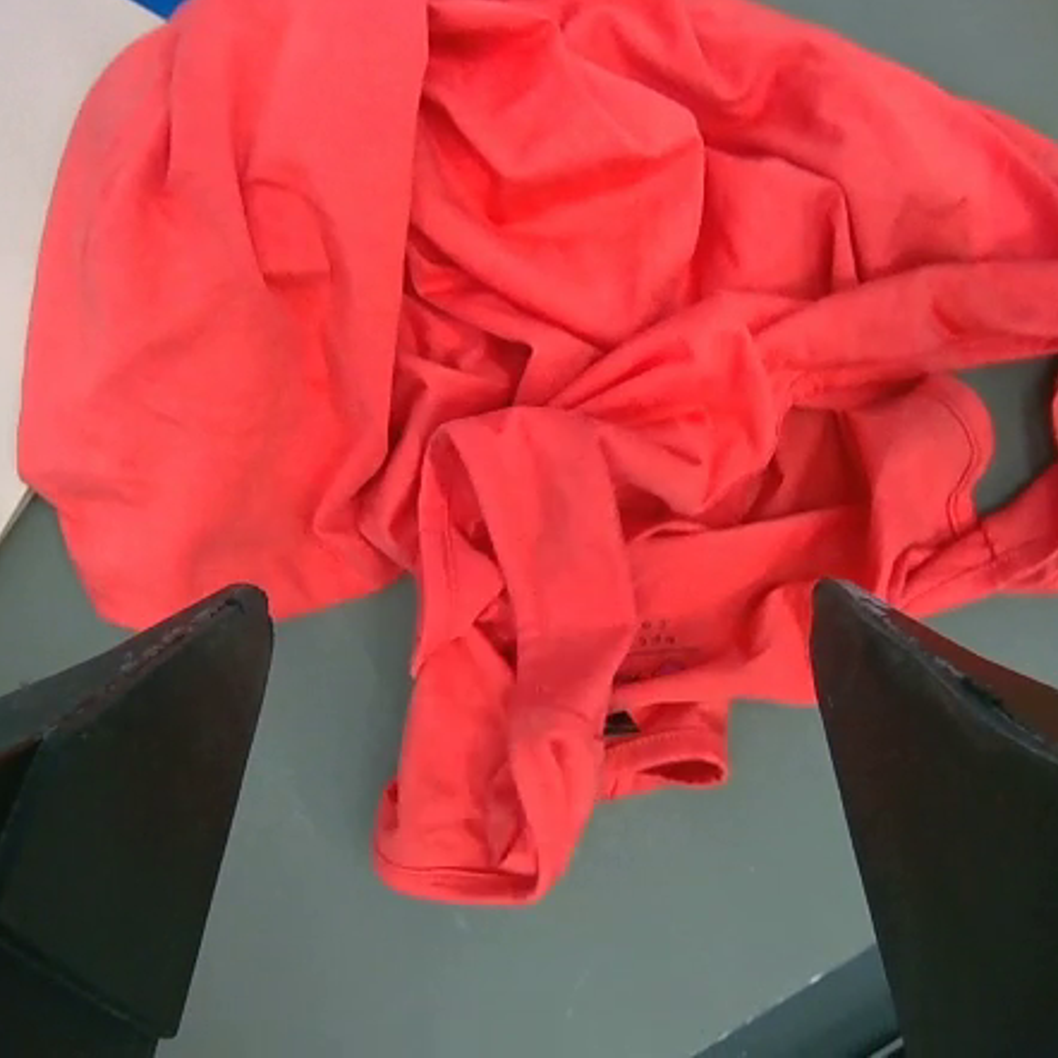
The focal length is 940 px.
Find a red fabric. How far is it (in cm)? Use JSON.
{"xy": [499, 262], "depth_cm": 29.2}
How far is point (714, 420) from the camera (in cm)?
30.1
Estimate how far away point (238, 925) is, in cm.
31.2
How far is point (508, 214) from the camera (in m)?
0.30
